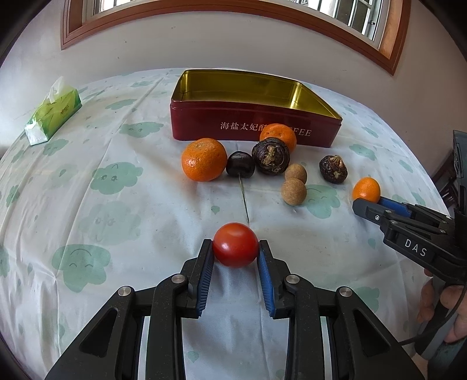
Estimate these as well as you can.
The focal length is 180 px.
Based on the photo, is the small round red tomato near (235, 245) narrow enough to grip with fingers that open to 1.4 cm?
[A] No
[B] Yes
[A] No

For moving the dark cherry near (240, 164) to the small round red tomato near (235, 245), state the direction in the image: up or down.
[A] up
[B] down
[B] down

Is the dark cherry a place that the small round red tomato near (235, 245) reaches by moving closer to the camera or farther from the camera?
[A] closer
[B] farther
[B] farther

